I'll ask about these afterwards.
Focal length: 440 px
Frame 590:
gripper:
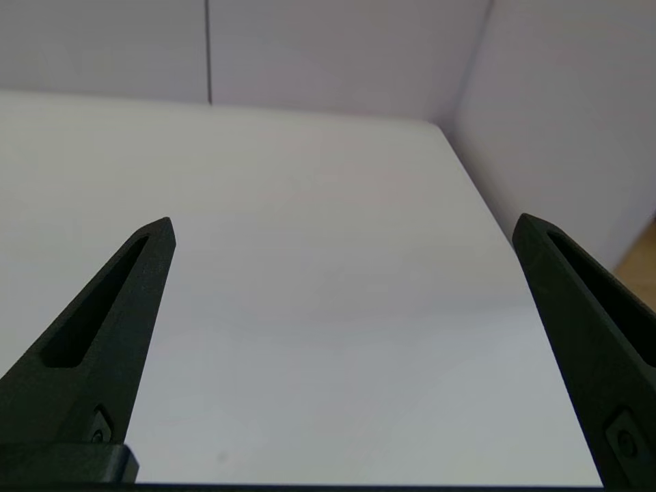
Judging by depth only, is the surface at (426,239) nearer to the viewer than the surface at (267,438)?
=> no
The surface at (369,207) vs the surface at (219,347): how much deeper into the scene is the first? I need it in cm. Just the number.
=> 18.1
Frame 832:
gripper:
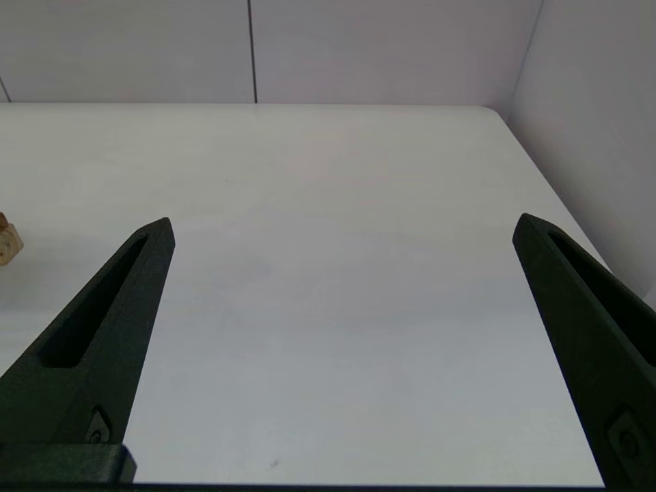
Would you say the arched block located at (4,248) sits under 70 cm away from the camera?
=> yes
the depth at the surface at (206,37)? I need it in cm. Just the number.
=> 62.7
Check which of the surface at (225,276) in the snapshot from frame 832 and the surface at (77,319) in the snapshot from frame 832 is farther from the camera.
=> surface at (225,276) in the snapshot from frame 832
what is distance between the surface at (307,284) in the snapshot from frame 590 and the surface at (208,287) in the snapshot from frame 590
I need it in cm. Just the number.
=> 9.0
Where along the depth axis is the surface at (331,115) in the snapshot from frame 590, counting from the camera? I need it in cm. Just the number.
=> 71.8
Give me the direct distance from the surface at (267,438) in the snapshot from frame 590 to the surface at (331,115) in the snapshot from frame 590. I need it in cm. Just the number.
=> 54.6
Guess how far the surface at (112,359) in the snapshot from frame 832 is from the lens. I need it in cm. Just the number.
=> 8.2
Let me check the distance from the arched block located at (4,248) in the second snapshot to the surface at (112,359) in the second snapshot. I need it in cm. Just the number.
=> 40.1
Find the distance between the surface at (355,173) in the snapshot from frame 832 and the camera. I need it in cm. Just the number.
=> 53.8
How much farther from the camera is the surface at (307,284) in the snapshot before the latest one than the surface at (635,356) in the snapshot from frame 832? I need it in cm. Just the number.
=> 33.5
